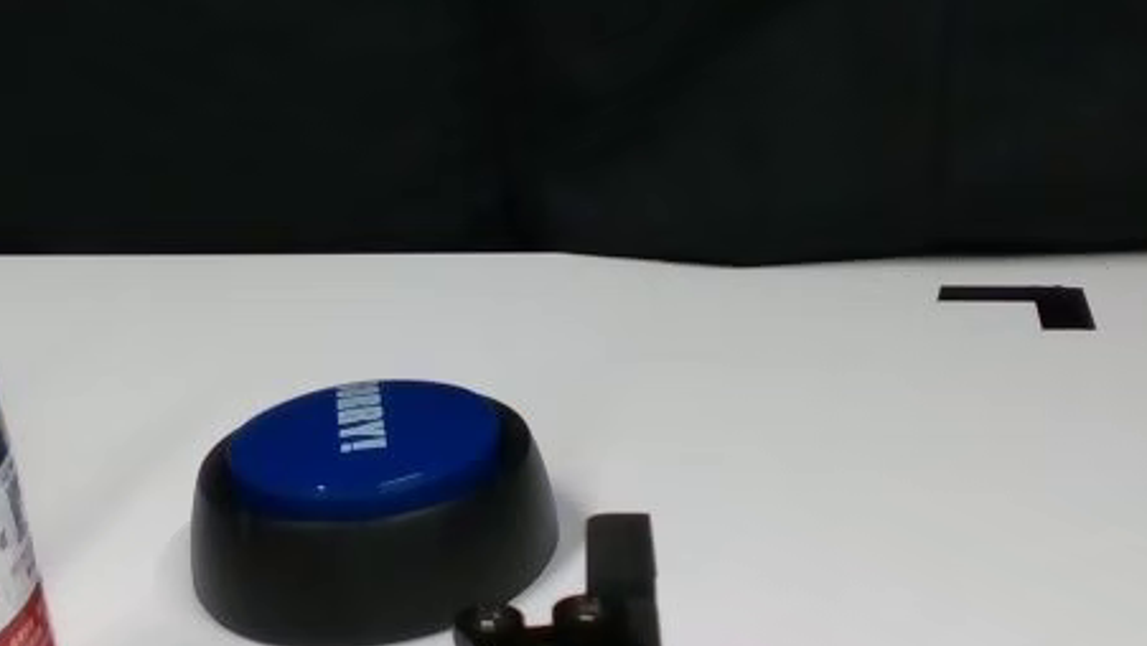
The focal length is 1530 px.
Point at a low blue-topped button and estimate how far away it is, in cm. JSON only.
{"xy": [349, 451], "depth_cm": 34.9}
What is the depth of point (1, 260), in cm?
64.8
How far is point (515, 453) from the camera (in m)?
0.362
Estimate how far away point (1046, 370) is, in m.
0.461
